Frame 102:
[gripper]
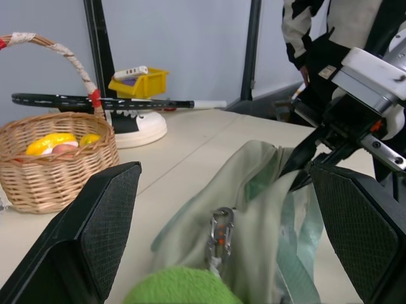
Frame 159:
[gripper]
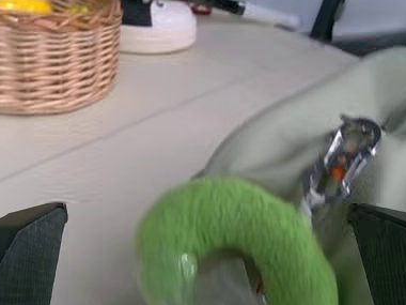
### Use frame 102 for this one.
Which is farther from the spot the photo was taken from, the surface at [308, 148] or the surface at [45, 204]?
surface at [45, 204]

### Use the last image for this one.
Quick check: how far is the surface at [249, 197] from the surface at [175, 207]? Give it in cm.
2.6

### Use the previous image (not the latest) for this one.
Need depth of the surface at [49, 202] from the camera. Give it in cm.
38.0

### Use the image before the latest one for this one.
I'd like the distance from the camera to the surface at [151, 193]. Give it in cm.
44.0

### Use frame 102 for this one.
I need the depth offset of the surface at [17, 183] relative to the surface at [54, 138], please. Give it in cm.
-11.7

